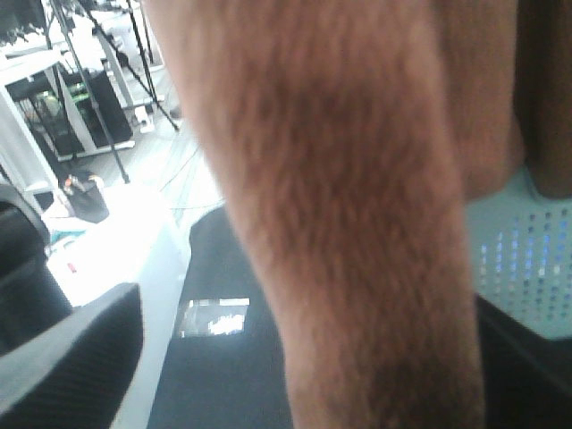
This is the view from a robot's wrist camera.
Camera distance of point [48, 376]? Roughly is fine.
Approximately 8 centimeters.

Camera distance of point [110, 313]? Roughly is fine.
Approximately 10 centimeters.

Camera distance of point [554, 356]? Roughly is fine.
Approximately 8 centimeters.

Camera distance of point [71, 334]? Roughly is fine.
Approximately 9 centimeters.

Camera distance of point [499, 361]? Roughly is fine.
Approximately 9 centimeters.

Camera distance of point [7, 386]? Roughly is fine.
Approximately 7 centimeters.

